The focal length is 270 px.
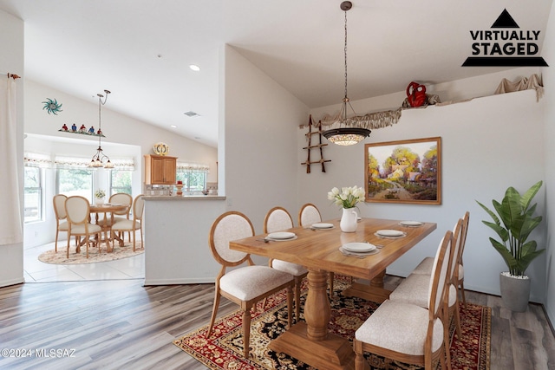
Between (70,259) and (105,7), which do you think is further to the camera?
(70,259)

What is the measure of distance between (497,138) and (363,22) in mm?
2022

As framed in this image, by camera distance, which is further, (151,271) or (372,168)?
(372,168)

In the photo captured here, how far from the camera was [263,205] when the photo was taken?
12.7ft

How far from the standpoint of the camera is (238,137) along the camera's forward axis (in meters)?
3.44

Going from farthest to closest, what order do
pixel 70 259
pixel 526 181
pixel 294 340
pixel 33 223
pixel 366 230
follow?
pixel 33 223 > pixel 70 259 > pixel 526 181 > pixel 366 230 > pixel 294 340

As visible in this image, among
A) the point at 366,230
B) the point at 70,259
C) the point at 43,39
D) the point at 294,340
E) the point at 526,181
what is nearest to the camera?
the point at 294,340

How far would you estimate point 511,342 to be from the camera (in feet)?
6.80

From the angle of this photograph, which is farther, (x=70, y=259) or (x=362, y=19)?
(x=70, y=259)

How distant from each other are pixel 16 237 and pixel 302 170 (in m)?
3.95

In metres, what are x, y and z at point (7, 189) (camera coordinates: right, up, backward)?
(-3.15, -0.05, -3.12)

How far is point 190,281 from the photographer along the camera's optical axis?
3.28m

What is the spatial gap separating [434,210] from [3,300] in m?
5.01

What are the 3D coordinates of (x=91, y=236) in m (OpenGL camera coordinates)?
(-4.24, -1.19, -6.10)

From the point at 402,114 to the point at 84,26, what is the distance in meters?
4.21

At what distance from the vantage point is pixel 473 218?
3242 mm

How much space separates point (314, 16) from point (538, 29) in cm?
212

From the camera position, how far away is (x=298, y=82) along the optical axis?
4.07m

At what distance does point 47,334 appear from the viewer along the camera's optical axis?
7.04 ft

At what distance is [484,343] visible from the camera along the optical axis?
2041 millimetres

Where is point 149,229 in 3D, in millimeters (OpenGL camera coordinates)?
(-1527, -528, -3193)

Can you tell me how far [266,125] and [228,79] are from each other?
891mm

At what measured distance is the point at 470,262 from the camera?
3.23 m
